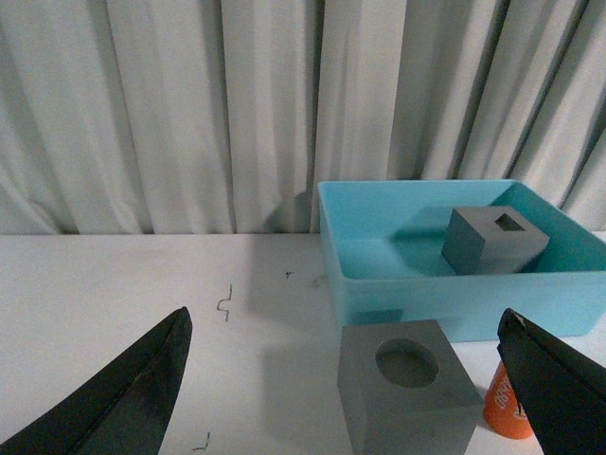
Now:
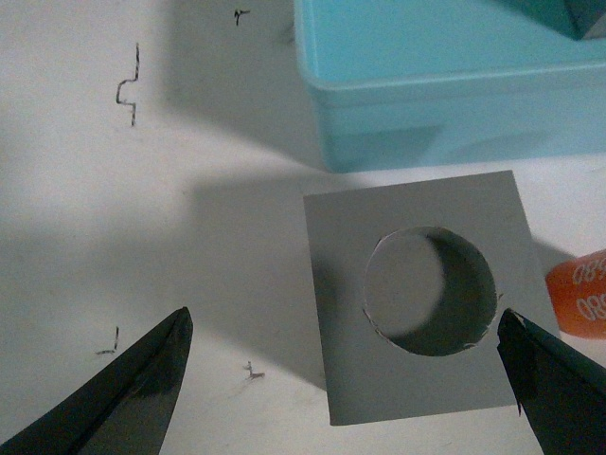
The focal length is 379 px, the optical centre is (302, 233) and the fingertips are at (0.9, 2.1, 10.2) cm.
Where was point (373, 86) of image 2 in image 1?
[371, 281]
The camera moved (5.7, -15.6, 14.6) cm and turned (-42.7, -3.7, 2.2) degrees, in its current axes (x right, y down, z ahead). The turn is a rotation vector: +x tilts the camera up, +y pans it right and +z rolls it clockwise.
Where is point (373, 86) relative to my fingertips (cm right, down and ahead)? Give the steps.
Same point in image 1: (371, 281)
Lens distortion: small
With the camera's turn undone = (371, 281) rotated by (42.7, 3.7, -2.2) degrees = (412, -44)
Parallax in y = -44 - 86 = -130 px
Pixels from centre = -44 - 233 = -277 px
Depth = (focal length * move down - pixels from centre * move ahead) / parallax = (379 * (-15.6) - (-277) * 14.6) / (-130) = (-5912.4 - (-4044.2)) / (-130) = -1868.2 / (-130) = 14.4 cm
Right of the camera = (x - centre x) * depth / focal length = (373 - 302) * 14.4 / 379 = 2.7 cm
Down from the camera = (y - centre y) * depth / focal length = (86 - 233) * 14.4 / 379 = -5.6 cm
From the fingertips = (right, down, depth) - fingertips = (2.7, -5.6, 14.4) - (0.9, 2.1, 10.2) = (1.8, -7.7, 4.2) cm
Is that point where the fingertips would close? no
